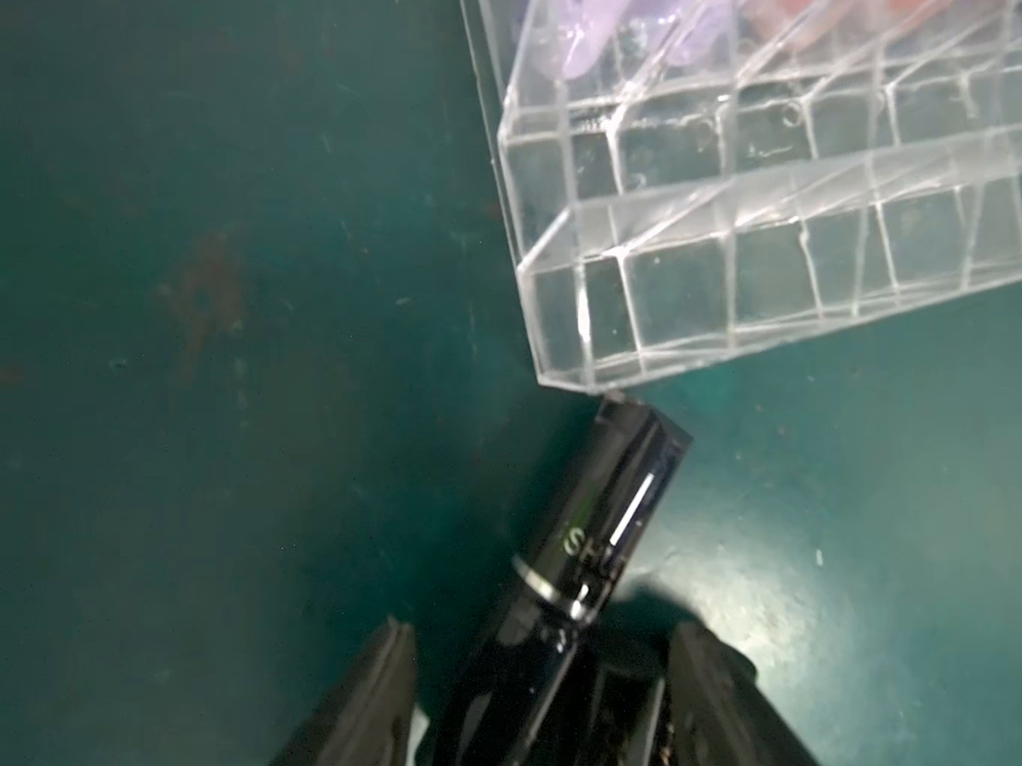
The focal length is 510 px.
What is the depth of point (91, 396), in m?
0.09
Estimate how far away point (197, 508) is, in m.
0.09
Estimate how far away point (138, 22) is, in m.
0.09
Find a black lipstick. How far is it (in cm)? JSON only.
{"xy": [569, 566], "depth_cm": 9.1}
